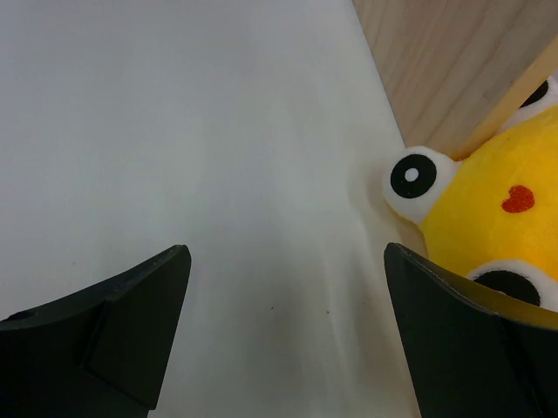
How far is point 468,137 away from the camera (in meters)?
0.170

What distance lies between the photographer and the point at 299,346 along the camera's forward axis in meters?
0.174

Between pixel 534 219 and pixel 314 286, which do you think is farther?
pixel 314 286

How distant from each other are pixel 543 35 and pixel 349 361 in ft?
0.530

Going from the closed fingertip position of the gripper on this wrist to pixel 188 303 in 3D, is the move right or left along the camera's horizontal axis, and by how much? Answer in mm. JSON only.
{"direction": "left", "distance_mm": 51}

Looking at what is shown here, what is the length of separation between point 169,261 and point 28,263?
11.6 cm

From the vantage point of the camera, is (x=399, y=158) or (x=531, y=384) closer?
(x=531, y=384)

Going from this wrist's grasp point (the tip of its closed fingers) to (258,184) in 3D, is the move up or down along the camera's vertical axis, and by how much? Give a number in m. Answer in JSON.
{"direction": "up", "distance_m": 0.035}

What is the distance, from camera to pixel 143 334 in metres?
0.104

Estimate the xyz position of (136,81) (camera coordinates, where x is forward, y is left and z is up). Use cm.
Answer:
(24.7, 10.8, 9.4)

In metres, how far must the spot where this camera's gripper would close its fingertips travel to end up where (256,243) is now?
0.051

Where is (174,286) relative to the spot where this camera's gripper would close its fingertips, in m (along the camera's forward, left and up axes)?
(-0.017, 0.043, -0.011)

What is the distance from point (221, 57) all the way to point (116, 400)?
9.51 inches

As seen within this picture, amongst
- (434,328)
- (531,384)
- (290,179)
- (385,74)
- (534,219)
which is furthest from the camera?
(385,74)

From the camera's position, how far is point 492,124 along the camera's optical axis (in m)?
0.160

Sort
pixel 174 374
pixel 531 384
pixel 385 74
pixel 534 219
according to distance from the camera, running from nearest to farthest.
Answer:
pixel 531 384
pixel 534 219
pixel 174 374
pixel 385 74

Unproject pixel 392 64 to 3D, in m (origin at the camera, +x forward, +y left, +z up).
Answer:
(0.235, -0.076, 0.101)

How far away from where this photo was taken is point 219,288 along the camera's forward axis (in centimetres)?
18.5

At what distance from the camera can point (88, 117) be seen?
0.231 meters

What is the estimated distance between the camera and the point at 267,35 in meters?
0.274

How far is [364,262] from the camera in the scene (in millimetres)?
195

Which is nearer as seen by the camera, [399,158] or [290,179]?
[399,158]

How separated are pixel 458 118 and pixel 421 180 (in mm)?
38

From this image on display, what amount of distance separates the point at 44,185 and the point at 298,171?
157 millimetres

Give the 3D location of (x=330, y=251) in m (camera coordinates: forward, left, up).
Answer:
(0.197, -0.027, -0.024)

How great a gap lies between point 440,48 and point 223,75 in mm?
149

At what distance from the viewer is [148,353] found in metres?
0.108
